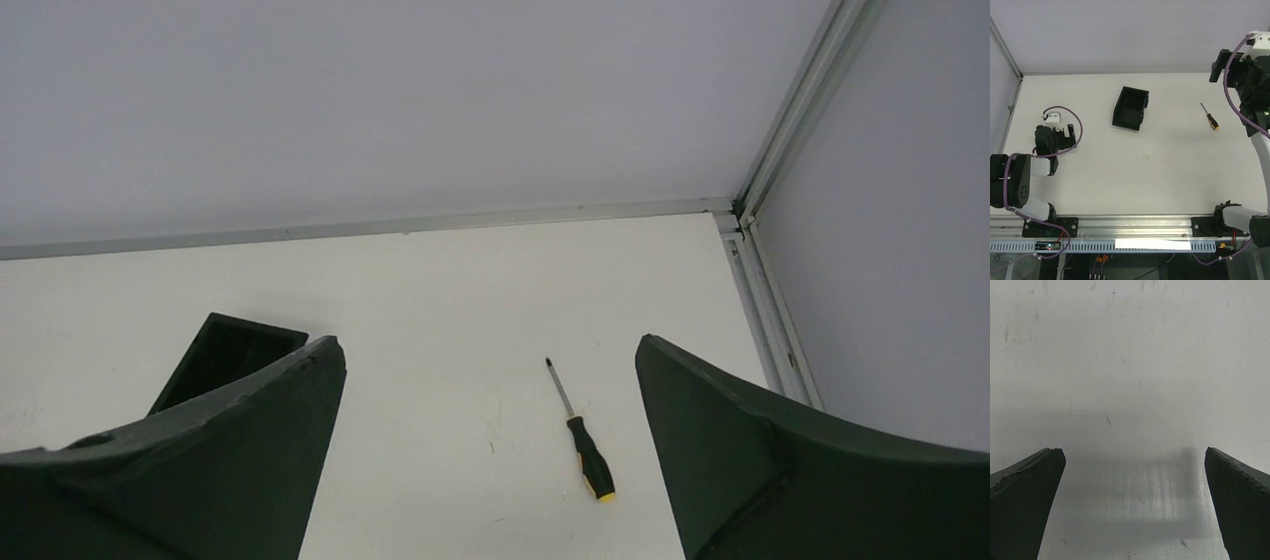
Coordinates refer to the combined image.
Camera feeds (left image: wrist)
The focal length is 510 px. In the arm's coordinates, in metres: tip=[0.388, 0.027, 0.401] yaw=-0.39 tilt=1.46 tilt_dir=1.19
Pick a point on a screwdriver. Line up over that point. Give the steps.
Screwdriver: pixel (579, 433)
Where the gripper would land: (528, 527)
Offset right in the picture: about 0.053 m
Offset up in the picture: about 0.084 m
Picture right, in the arm's axes = (cos(yaw), sin(yaw)) = (cos(-0.39), sin(-0.39)) = (0.925, -0.380)
Picture up, in the arm's axes = (-sin(yaw), cos(yaw)) = (0.380, 0.925)
Move = offset right * picture right + offset up * picture up = 0.053 * (0.925, -0.380) + 0.084 * (0.380, 0.925) = (0.081, 0.058) m
Goal = tip + move = (0.388, 0.027) + (0.081, 0.058) = (0.469, 0.085) m
Distance to move = sqrt(0.081^2 + 0.058^2) = 0.100 m
Lined up to begin with (within 0.02 m)? 0.100 >= 0.02, so no
